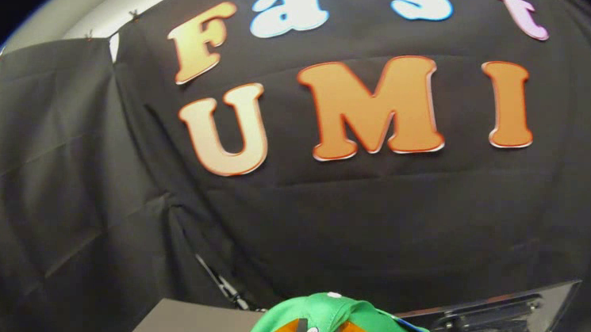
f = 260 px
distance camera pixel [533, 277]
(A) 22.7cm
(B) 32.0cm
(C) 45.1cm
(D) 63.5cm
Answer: D
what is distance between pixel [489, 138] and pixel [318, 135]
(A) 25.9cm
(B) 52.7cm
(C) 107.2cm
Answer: B
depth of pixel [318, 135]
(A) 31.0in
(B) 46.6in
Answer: A
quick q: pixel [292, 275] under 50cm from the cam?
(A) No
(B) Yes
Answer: A
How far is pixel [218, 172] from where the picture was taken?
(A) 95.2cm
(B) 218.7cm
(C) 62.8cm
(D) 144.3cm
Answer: A
